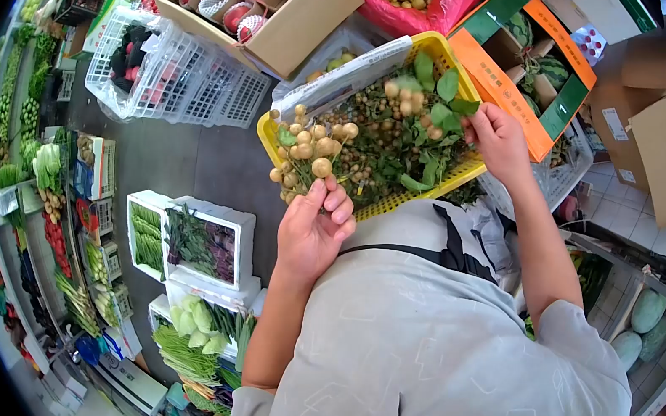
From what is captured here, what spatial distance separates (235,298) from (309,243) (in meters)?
1.307

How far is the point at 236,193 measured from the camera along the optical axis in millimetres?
1590

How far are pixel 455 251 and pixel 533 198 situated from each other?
137mm

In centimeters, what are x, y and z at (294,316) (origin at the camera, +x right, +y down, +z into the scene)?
(-5.5, 15.0, 33.5)

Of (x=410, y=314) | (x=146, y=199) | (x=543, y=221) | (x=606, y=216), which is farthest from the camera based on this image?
(x=146, y=199)

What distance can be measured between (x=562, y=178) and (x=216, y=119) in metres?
1.666

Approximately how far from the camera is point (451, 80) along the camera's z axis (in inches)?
12.17

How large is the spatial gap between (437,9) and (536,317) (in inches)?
28.81

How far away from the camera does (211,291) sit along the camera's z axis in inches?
55.51

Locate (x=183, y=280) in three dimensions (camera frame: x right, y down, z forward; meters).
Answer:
(-1.011, 0.489, 1.477)

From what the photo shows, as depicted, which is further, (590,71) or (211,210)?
(211,210)

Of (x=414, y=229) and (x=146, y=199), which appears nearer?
(x=414, y=229)

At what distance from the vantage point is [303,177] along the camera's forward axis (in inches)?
13.12

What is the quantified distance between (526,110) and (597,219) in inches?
37.46

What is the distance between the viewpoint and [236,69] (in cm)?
101.6

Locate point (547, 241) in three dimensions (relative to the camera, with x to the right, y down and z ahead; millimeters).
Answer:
(312, 55, 281)

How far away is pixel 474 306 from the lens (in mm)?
243

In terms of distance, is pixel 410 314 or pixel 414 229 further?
pixel 414 229

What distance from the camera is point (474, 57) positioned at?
0.504 meters

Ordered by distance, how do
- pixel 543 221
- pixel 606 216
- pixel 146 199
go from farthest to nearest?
1. pixel 146 199
2. pixel 606 216
3. pixel 543 221

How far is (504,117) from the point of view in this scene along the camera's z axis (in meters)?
0.282

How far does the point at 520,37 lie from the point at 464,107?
0.563 metres

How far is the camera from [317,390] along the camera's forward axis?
202 mm
